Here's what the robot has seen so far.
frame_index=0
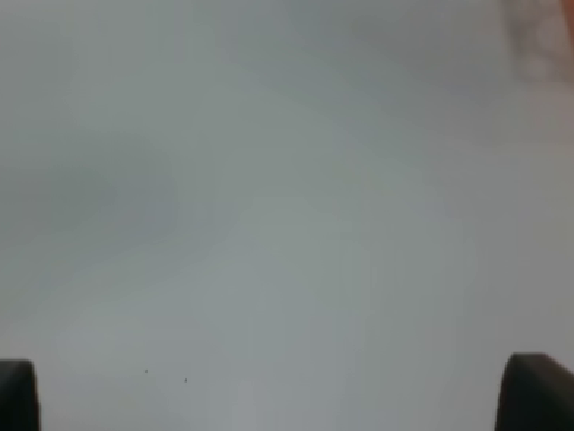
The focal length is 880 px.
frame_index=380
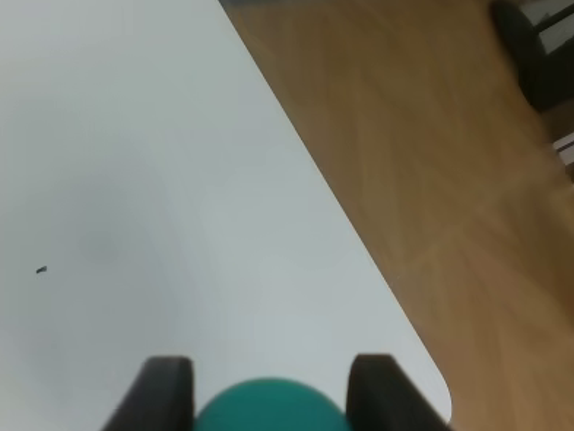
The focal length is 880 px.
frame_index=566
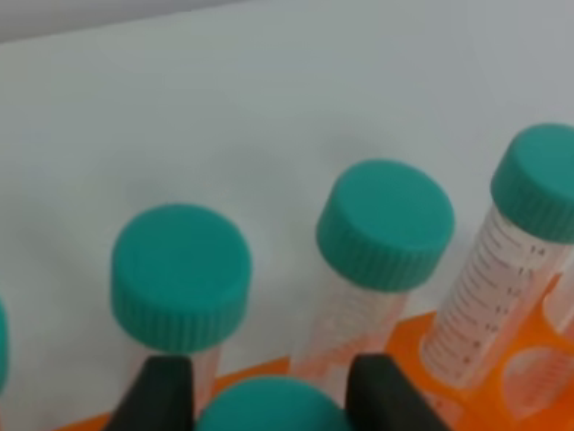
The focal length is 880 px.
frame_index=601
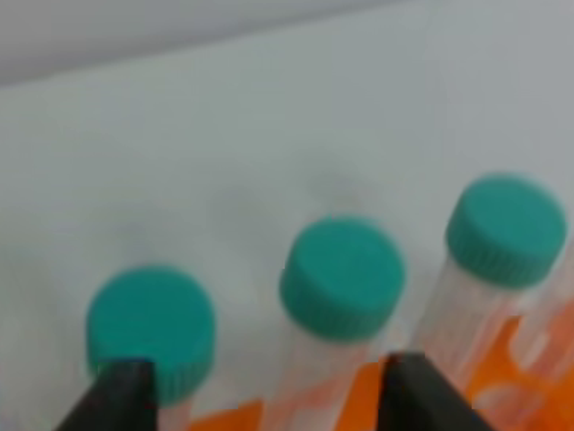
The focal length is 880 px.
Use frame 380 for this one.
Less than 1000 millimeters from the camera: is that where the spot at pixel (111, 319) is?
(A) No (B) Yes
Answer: B
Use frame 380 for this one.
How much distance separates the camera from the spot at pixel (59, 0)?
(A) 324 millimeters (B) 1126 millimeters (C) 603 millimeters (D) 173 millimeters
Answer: C
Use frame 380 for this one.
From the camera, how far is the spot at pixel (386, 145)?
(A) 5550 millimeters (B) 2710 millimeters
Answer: B
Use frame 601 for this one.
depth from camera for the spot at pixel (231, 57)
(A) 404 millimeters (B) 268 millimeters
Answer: A
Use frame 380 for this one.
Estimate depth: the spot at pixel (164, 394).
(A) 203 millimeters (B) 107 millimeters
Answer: B
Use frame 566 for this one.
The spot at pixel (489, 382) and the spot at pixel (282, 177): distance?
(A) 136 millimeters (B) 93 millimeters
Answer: A
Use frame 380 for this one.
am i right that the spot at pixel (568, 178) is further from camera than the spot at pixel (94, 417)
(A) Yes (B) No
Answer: A
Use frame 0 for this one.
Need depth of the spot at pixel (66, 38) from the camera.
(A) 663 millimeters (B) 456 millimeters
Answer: B
